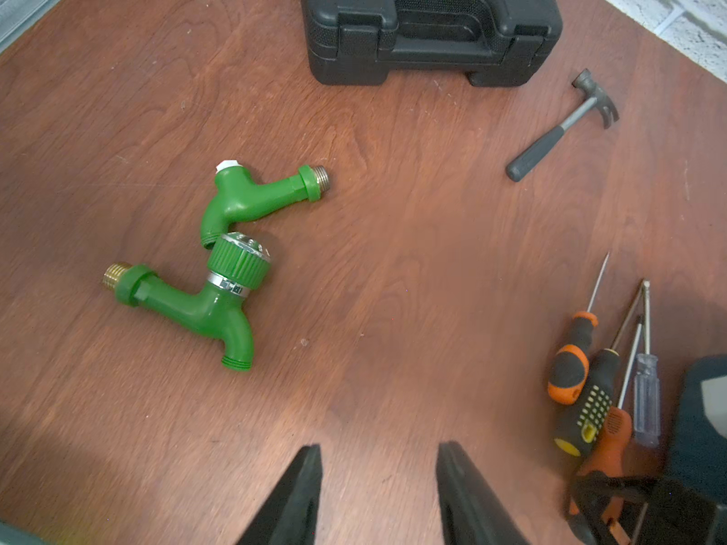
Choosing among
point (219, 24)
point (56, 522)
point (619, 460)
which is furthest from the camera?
point (219, 24)

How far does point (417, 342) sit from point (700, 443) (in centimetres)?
24.9

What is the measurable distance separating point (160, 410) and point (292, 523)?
20.5 centimetres

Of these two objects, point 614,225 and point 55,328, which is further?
point 614,225

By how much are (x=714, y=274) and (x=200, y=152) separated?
0.545m

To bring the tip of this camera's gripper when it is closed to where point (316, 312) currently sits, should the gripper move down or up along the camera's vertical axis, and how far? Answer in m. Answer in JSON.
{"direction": "up", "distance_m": 0.021}

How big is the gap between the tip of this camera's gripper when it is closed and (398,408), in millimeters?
158

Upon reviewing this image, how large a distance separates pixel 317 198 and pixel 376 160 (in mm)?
73

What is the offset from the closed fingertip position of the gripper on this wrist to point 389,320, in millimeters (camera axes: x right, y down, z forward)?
(16, -13, 162)

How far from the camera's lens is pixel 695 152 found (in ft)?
1.174

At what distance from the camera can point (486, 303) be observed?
0.272 metres

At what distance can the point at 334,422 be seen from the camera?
23.4 cm

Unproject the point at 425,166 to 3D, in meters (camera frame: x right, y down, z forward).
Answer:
(0.061, -0.096, 0.293)

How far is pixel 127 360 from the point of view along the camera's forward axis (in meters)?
0.226

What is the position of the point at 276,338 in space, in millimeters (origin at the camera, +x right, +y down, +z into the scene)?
(-66, 48, 242)

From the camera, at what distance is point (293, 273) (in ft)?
0.833

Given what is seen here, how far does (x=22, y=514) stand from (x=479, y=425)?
0.311 meters

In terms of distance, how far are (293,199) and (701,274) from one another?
17.45 inches

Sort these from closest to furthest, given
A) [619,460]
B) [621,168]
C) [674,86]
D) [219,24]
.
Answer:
1. [619,460]
2. [219,24]
3. [621,168]
4. [674,86]

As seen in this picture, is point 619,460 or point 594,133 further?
point 594,133

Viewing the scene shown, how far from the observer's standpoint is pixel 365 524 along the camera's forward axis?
222 millimetres

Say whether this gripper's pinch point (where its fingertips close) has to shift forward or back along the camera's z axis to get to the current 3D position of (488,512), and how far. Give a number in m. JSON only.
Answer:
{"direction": "back", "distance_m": 0.032}

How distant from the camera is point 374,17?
0.801ft

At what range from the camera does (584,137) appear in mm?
333

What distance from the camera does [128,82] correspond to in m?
0.272

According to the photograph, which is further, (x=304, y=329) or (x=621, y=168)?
(x=621, y=168)

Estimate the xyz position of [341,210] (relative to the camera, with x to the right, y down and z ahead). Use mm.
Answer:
(-19, -51, 271)
